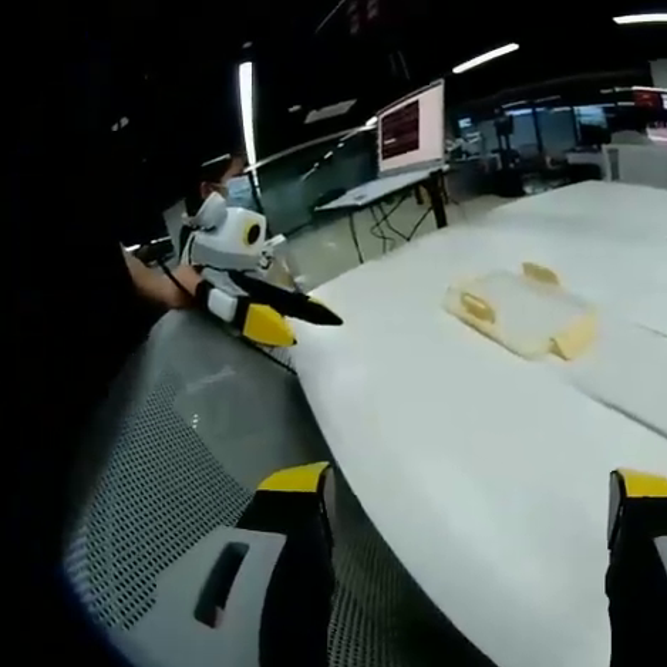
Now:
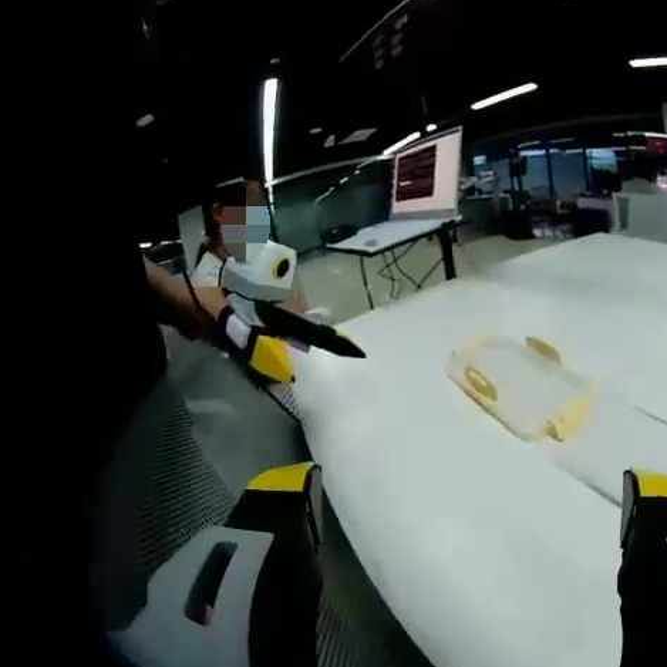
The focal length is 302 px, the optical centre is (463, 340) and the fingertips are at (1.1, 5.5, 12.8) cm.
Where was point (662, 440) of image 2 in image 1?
out of view
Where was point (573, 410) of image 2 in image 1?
[578, 330]
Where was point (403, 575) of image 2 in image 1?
[404, 524]
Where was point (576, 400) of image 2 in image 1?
[580, 320]
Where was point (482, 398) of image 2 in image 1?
[481, 324]
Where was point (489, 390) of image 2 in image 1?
[488, 313]
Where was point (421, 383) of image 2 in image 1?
[416, 318]
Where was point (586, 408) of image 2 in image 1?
[591, 328]
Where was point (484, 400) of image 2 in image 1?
[482, 325]
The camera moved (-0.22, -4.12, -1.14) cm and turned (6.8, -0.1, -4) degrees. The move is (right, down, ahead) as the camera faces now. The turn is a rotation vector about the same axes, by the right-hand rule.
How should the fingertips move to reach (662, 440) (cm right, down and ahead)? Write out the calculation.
In image 1: out of view, so can't triangulate
Depth ≈ 23.2 cm
Right of the camera ≈ 19.0 cm
Down from the camera ≈ 9.6 cm
From the fingertips = (right, down, depth) - fingertips = (19.0, 9.6, 23.2) - (1.1, 5.5, 12.8) = (17.9, 4.1, 10.4) cm
Between the fingers? no
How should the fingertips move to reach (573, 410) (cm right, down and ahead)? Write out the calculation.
In image 1: (578, 330)
Lens distortion: too large to triangulate
Depth ≈ 29.6 cm
Right of the camera ≈ 11.5 cm
Down from the camera ≈ 7.4 cm
From the fingertips = (right, down, depth) - fingertips = (11.5, 7.4, 29.6) - (1.1, 5.5, 12.8) = (10.4, 1.9, 16.8) cm
Between the fingers? no
